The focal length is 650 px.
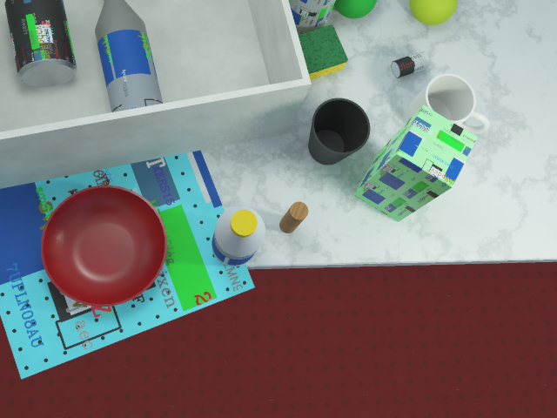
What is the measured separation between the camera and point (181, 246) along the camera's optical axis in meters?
0.87

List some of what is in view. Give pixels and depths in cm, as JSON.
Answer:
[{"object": "bottle", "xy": [238, 236], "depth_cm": 74.5}, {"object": "can", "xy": [41, 42], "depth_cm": 82.2}, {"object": "cup", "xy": [338, 131], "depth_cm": 92.7}, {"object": "battery", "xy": [410, 64], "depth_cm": 95.1}]

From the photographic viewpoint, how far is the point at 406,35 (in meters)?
0.99

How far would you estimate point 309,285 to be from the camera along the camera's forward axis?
5.627ft

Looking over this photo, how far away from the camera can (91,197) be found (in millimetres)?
843

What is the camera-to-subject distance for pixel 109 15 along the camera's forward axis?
2.807ft

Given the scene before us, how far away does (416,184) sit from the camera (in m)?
0.78

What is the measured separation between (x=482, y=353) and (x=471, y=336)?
0.05 meters

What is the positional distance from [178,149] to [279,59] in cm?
17.9

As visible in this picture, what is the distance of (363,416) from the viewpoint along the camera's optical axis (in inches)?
65.29

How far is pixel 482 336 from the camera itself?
175.3 centimetres

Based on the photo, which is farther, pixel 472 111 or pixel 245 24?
pixel 245 24

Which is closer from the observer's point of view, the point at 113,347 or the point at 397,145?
the point at 397,145

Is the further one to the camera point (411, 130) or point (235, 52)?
point (235, 52)

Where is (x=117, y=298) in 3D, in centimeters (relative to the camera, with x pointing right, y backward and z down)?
(-20.2, -81.7, 11.2)

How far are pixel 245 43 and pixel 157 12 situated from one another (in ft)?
0.43

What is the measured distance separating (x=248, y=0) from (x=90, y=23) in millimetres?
227

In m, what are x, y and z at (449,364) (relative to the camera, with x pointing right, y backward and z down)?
(0.451, -1.722, 0.410)
